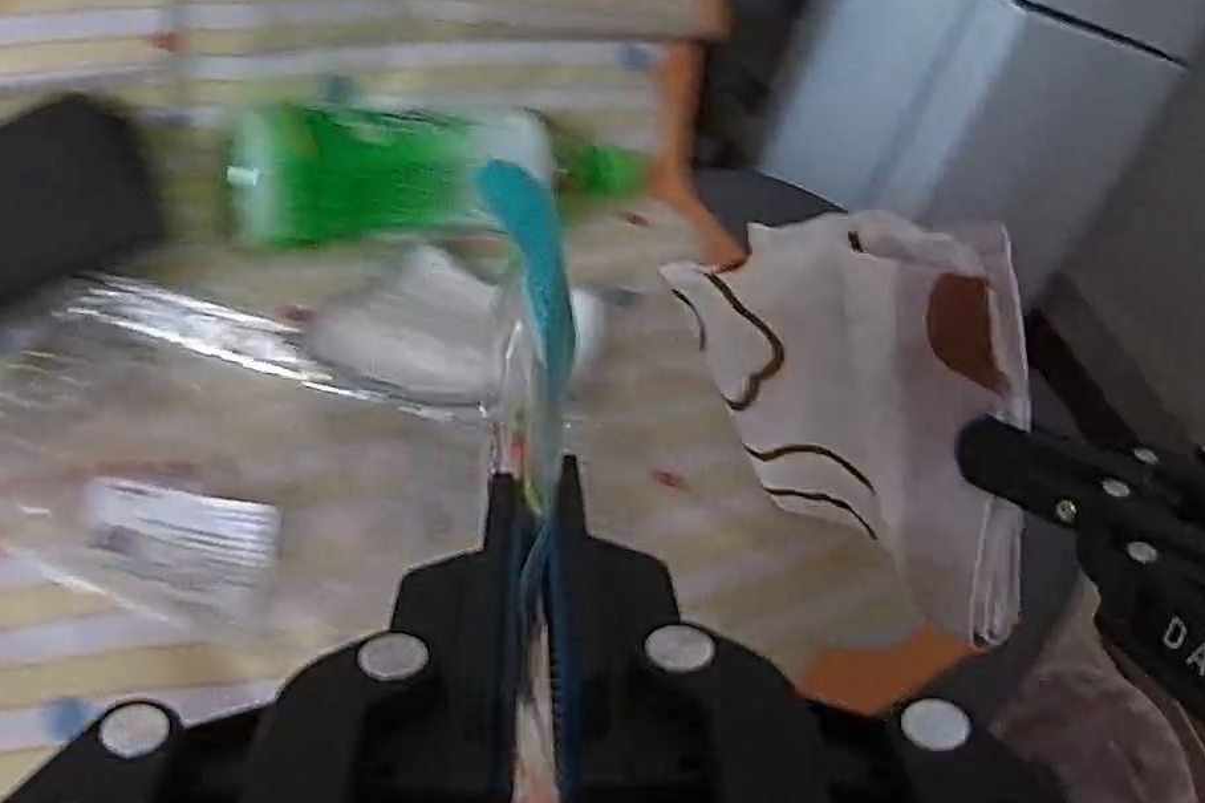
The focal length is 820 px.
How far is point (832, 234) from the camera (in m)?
0.211
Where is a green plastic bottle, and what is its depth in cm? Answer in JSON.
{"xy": [312, 173], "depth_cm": 33.8}
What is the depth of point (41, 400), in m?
0.265
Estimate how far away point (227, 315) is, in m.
0.325
